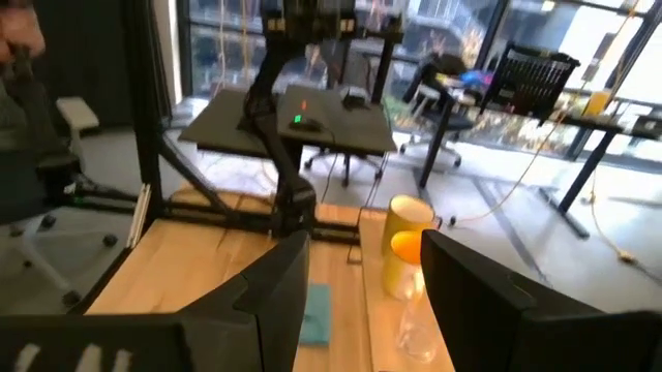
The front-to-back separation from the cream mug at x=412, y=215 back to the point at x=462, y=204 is 245 centimetres.
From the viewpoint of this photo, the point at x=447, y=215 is 290 centimetres away.
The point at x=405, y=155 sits 374 centimetres from the camera.
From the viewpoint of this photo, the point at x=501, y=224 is 290 centimetres away.
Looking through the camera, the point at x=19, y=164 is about 131 centimetres away.
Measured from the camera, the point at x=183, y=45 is 354 centimetres away.
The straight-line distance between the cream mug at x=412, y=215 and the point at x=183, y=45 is 373 centimetres.
